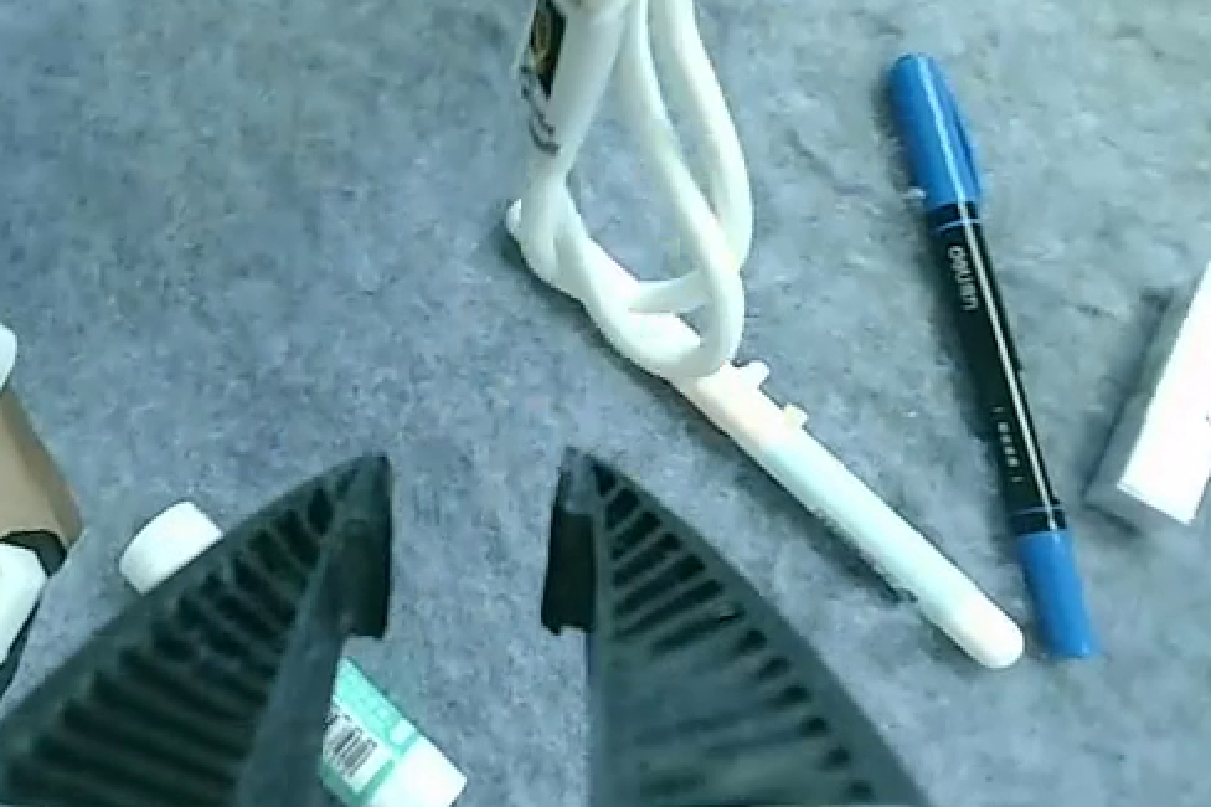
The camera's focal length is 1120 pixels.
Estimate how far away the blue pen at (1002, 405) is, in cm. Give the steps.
Physical size ≈ 13.6 cm
Endpoints: (912, 56), (1068, 657)
Size in pixels = √((1068 − 912)² + (657 − 56)²) = 621 px
Distance = focal length × physical size ÷ size in pixels = 1120 × 13.6 ÷ 621 = 24.5 cm
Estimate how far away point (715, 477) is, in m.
0.245
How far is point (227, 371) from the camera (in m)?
0.254
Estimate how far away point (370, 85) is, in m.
0.278
